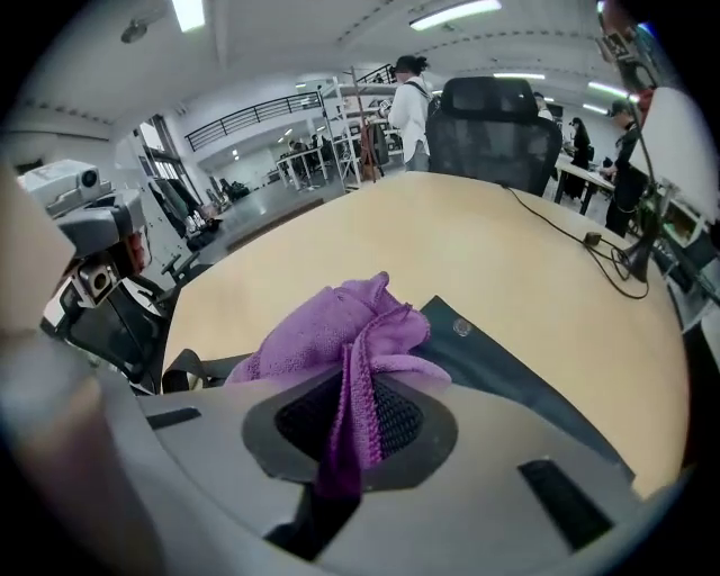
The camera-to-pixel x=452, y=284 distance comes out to 199 mm.
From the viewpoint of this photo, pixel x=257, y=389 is 62 mm away.
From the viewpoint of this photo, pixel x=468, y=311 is 167 mm away.
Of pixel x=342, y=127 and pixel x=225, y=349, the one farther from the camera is pixel x=342, y=127.
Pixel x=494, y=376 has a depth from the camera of 108 mm.
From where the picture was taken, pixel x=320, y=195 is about 2924 mm away.
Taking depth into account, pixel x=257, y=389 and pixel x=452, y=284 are 221 mm apart.
